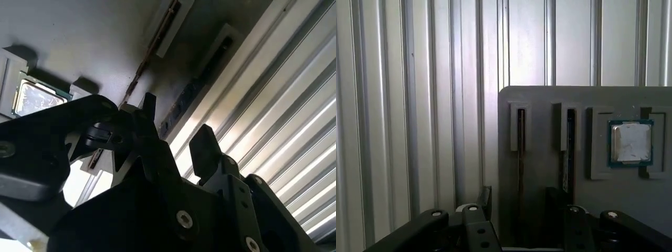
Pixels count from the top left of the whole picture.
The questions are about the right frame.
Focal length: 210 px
Input: What's the distance from my viewpoint to the grey tray at (546,99)?
Output: around 0.166 meters
Input: What is the distance between the camera and the ram at (520,137)?
Output: around 0.152 meters
Input: Pick the farther one: the point at (653,244) or the point at (476,123).
Output: the point at (476,123)
Input: The point at (617,183) vs the point at (478,203): is the first one farther from the camera?
Output: yes
Input: Not the pixel distance, the real one: how far is the chip at (630,142) from the ram at (520,137)?
Output: around 0.086 meters
Input: how far away is the point at (478,203) from the grey tray at (546,99)
Output: around 0.093 meters
